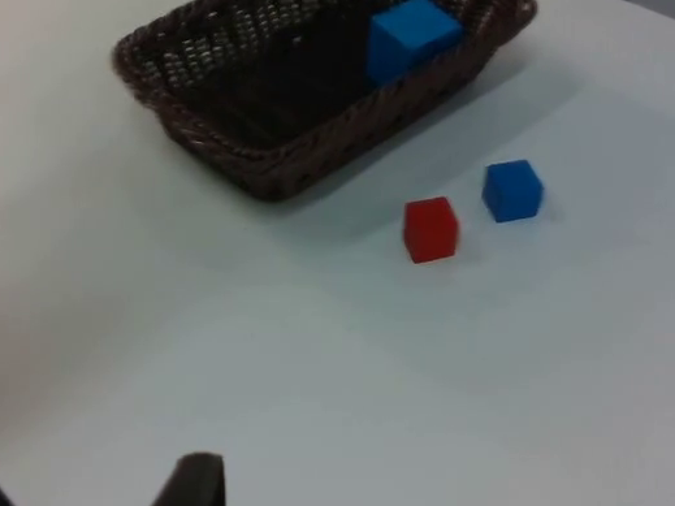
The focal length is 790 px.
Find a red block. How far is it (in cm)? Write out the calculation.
Position in the image: (431, 229)
Edge pixels: (426, 199), (436, 259)
Apparent size = √((436 − 426)² + (259 − 199)²) = 61 px
Actual size ≈ 4.1 cm
Depth = focal length × actual size ÷ apparent size = 790 × 4.1 ÷ 61 = 53.1 cm
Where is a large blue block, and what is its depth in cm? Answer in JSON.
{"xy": [411, 37], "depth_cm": 58.6}
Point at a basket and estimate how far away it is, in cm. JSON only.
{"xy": [272, 154], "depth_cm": 50.9}
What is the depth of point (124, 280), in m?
0.532
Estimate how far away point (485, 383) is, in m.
0.464
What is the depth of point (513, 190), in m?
0.533
